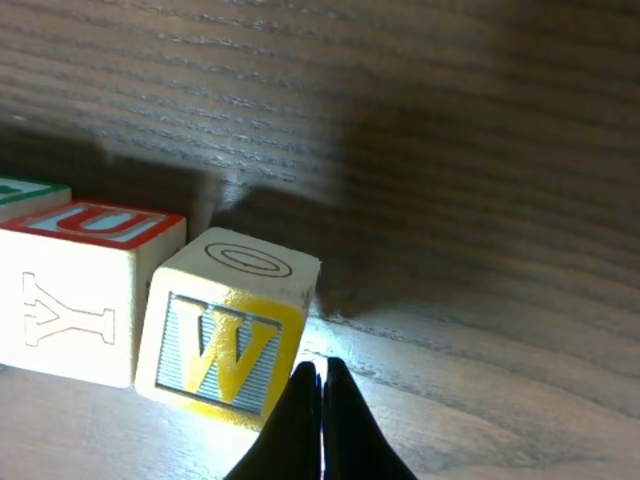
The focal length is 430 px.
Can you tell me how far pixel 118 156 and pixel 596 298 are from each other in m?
0.122

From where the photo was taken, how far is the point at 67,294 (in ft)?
0.276

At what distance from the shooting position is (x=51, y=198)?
0.328 ft

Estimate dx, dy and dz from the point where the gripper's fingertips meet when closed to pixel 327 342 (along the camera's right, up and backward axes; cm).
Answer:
(0.4, 0.7, -2.0)

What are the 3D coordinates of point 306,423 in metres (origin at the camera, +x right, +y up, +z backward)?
(-0.002, -0.029, -0.068)

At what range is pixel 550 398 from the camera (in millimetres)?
113

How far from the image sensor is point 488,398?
0.115 meters

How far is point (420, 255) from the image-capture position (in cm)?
10.6

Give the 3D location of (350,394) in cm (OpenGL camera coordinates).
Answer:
(0.5, -2.7, -7.6)

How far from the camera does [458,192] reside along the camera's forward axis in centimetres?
10.1

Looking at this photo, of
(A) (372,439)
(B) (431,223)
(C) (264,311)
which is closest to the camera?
(A) (372,439)

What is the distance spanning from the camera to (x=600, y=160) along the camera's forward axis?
0.096 m

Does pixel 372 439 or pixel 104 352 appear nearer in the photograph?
pixel 372 439

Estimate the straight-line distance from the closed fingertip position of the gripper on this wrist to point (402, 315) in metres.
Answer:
0.031

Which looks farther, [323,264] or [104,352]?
[323,264]

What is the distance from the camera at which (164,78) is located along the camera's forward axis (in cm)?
10.0

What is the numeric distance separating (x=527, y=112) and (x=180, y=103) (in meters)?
0.079

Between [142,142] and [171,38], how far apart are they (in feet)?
0.082

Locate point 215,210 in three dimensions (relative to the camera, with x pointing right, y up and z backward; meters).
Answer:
(-0.026, 0.007, -0.107)

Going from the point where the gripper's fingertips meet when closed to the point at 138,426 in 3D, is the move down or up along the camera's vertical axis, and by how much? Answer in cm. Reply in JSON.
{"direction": "down", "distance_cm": 2.1}

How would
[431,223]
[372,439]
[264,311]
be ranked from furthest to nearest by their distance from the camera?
[431,223], [264,311], [372,439]

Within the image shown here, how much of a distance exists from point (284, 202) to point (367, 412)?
5.4 cm

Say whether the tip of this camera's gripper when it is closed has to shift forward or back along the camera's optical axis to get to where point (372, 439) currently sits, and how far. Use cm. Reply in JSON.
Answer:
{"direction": "back", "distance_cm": 3.3}

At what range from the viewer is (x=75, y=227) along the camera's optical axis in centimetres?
8.8

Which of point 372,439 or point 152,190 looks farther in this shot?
point 152,190
